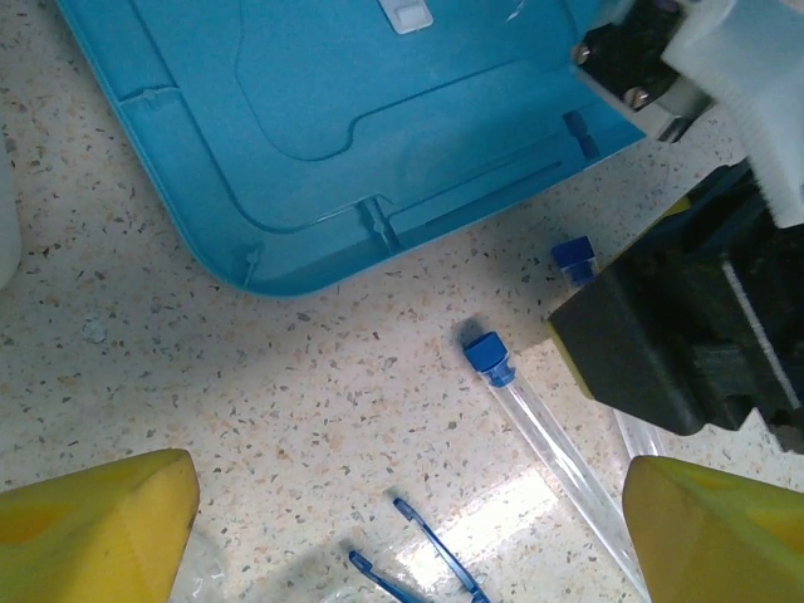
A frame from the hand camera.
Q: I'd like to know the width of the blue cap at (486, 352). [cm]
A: 1.4 cm
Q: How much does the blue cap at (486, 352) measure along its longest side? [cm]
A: 2.1 cm
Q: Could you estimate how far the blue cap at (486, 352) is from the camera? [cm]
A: 19.5 cm
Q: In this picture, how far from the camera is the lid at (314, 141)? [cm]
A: 19.2 cm
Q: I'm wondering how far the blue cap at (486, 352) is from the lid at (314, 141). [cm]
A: 10.7 cm
